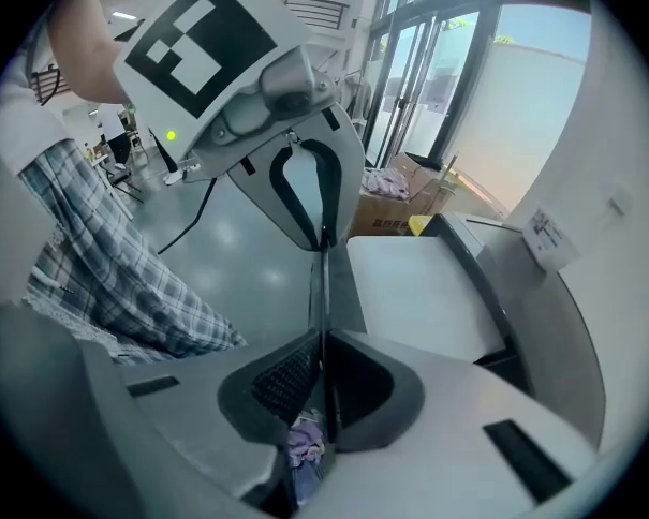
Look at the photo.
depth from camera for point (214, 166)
Approximately 0.091 metres.

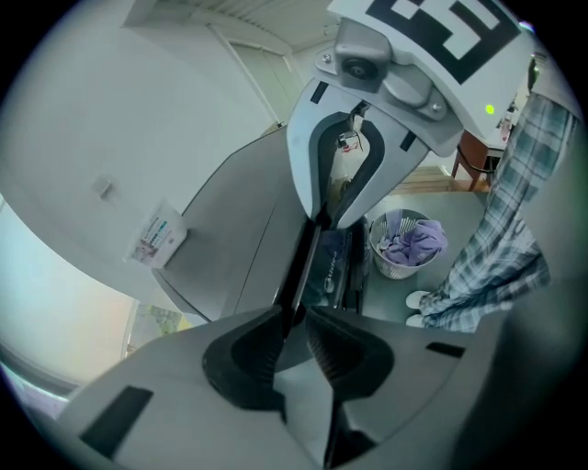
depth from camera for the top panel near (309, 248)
Approximately 0.139 metres.

